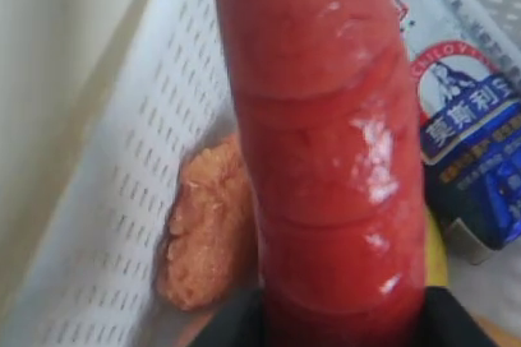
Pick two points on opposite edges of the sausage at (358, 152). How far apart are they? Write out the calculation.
Real size ≈ 2.6 cm
Opposite edges: (248, 168), (419, 144)
Apparent size = √((419 - 248)² + (168 - 144)²) = 173 px
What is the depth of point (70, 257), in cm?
15.0
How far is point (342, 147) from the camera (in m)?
0.08
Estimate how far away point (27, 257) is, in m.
0.14
